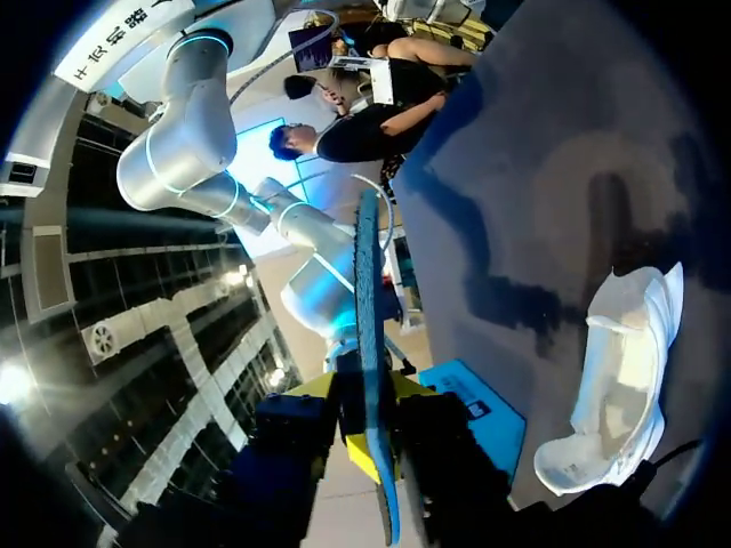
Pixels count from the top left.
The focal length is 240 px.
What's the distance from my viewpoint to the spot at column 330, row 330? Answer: 0.38 m
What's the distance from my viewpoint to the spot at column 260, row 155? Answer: 1.42 m
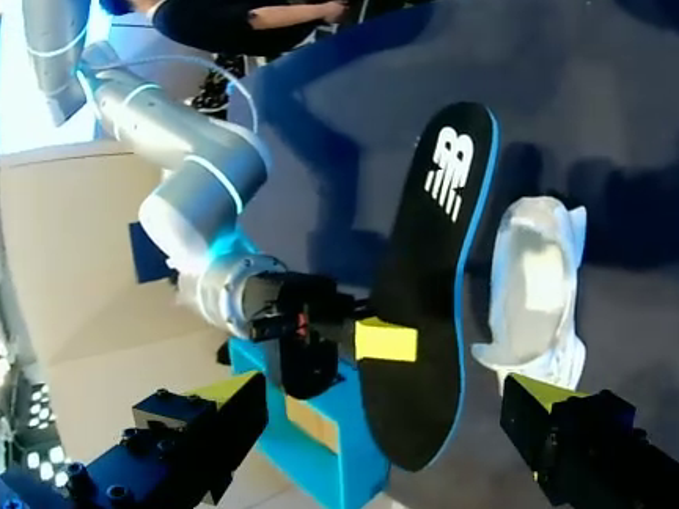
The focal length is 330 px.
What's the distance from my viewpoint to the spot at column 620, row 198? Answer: 0.26 m
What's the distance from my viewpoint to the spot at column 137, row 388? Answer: 2.01 m
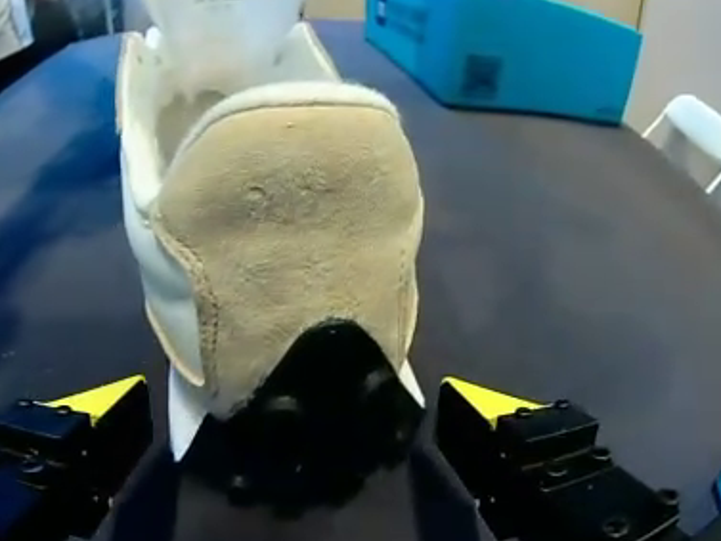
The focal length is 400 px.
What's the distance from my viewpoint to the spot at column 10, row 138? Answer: 0.29 m
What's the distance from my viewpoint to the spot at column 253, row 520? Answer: 0.11 m
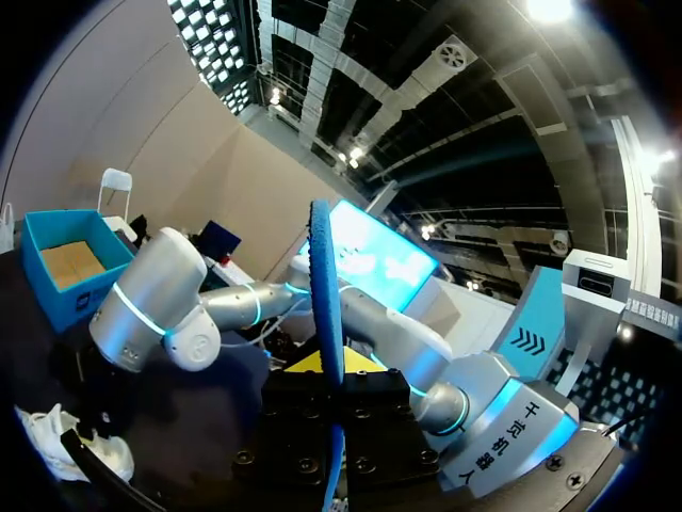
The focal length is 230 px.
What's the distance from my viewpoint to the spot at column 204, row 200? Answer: 2.12 m
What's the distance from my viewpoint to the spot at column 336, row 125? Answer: 6.77 m
